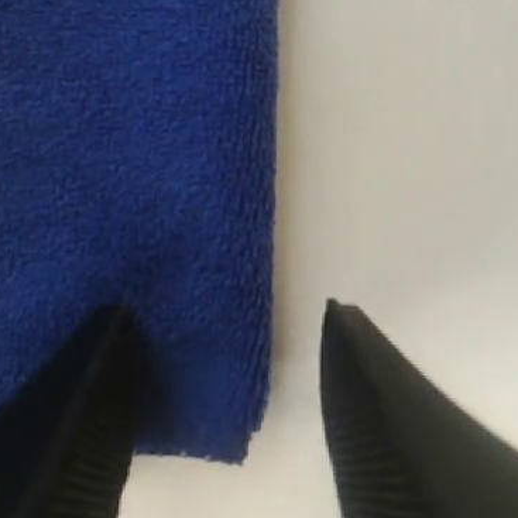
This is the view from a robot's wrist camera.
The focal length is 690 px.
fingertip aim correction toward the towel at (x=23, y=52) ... Left: 37 mm; up: 47 mm
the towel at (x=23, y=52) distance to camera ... 129 mm
